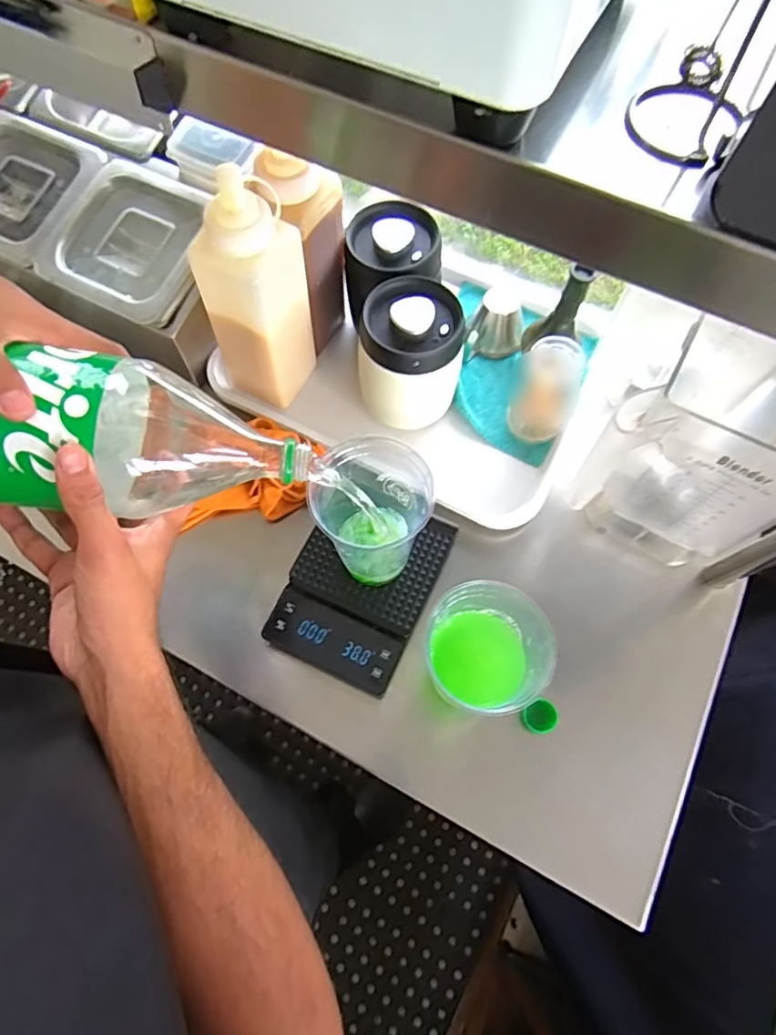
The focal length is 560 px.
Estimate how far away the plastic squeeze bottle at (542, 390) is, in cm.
58.8
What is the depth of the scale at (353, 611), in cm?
56.4
